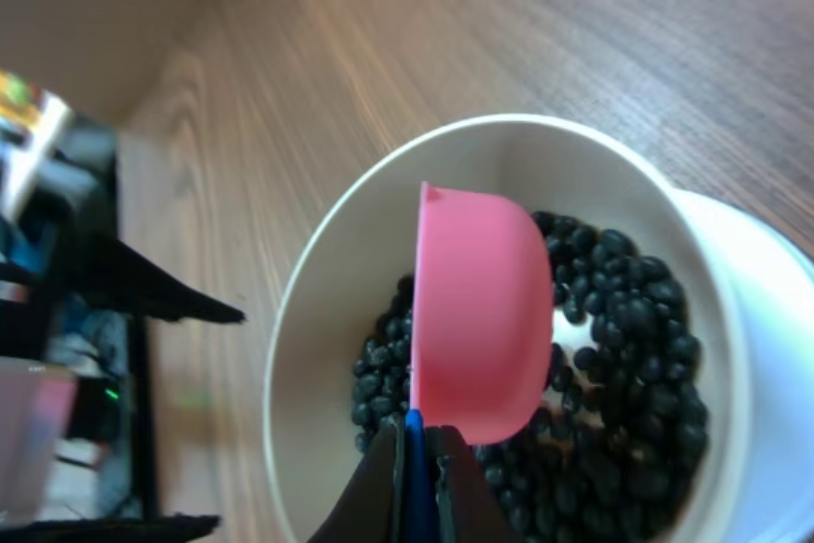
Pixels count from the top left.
Prompt: With scissors working down from the picture's top, which of the pink scoop at 481,299 or the blue handle at 418,500 do they reach first?
Response: the pink scoop

Prompt: Is the bowl at 535,159 neither left of the centre nor in the exact middle of the photo?
Response: yes

Prompt: Viewed in portrait after a clockwise quarter-turn, does the bowl at 535,159 lie toward the bottom or top?
Response: bottom

Prompt: Scanning sideways across the image, starting from which edge, left or right, would the scale at 810,415 turn up sooner?
Response: right

